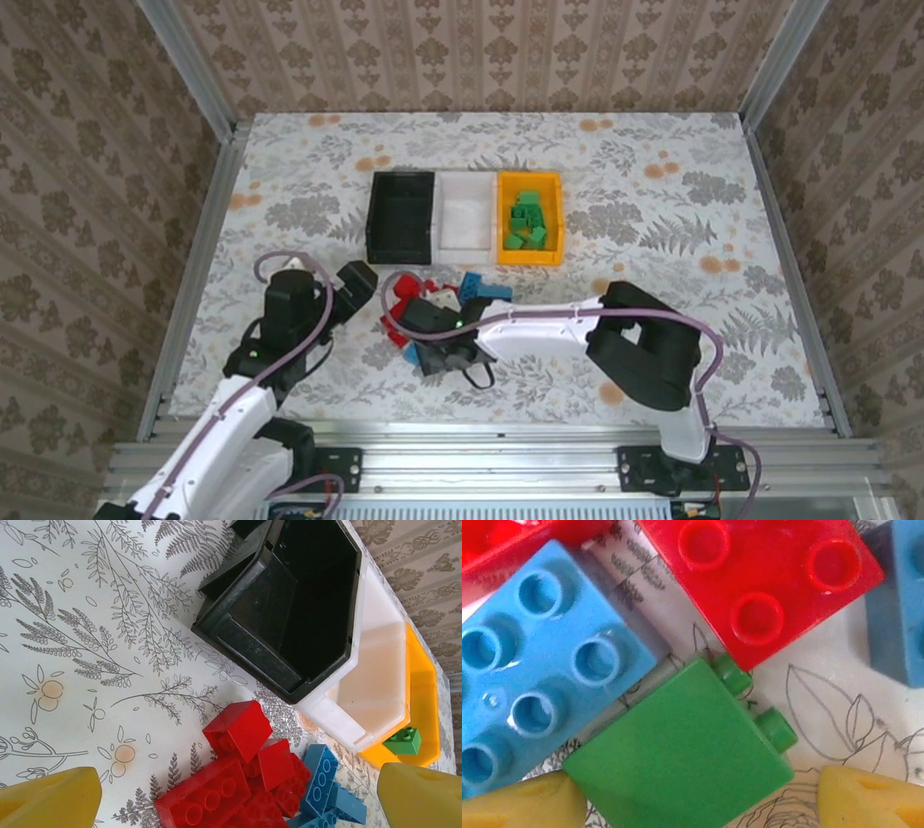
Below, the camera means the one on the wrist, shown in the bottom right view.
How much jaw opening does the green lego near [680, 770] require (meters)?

0.039 meters

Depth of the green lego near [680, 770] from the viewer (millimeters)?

83 millimeters

